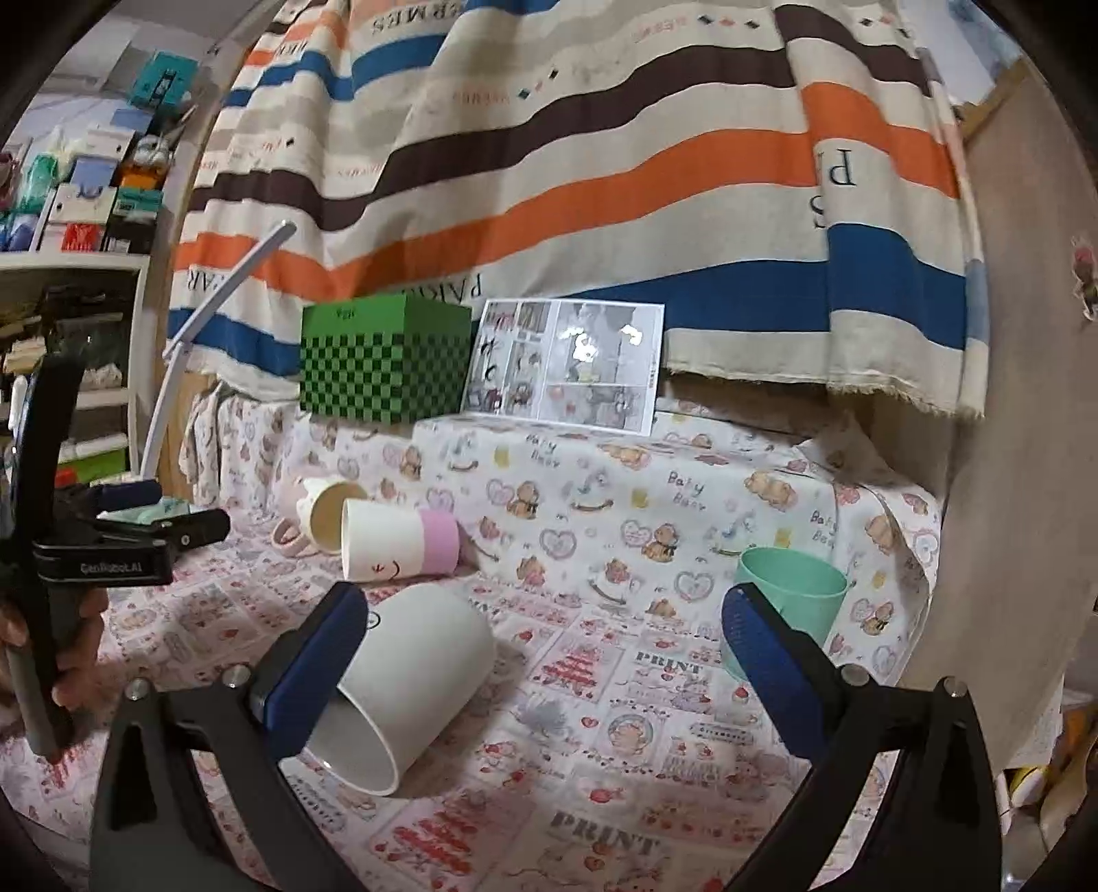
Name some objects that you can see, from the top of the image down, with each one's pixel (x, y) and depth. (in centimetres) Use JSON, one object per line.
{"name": "green checkered box", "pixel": [384, 359], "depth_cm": 39.6}
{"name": "white mug", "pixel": [311, 508], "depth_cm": 37.4}
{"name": "white mug", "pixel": [380, 541], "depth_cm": 34.3}
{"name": "mint green mug", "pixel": [809, 593], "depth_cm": 28.5}
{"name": "white mug", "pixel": [428, 650], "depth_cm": 18.8}

